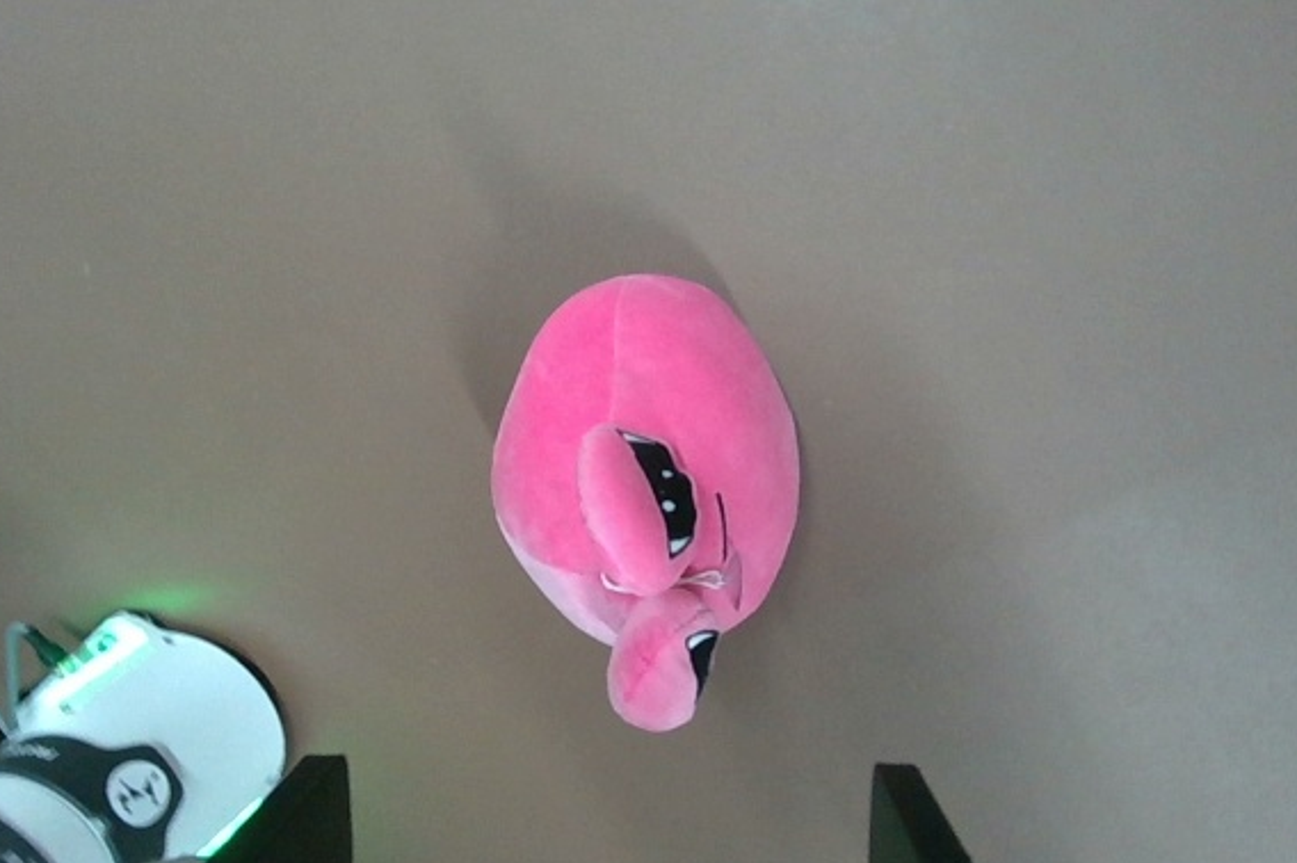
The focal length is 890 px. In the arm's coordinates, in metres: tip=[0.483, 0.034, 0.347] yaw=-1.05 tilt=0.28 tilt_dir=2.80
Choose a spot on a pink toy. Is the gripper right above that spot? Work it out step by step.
Pink toy: at (647, 437)
Where the gripper would land: (754, 486)
Error right in the picture ≈ -0.035 m
Error up in the picture ≈ 0.032 m
Picture right, in the arm's axes = (cos(yaw), sin(yaw)) = (cos(-1.05), sin(-1.05)) = (0.498, -0.867)
Picture up, in the arm's axes = (-sin(yaw), cos(yaw)) = (0.867, 0.498)
Move = error right · picture right + error up · picture up = -0.035 · (0.498, -0.867) + 0.032 · (0.867, 0.498) = (0.010, 0.046) m
Target = tip + move = (0.483, 0.034) + (0.010, 0.046) = (0.493, 0.080) m
Length of the move = √(0.010² + 0.046²) = 0.047 m
Lined up (within 0.02 m)? 0.047 ≥ 0.02, so no
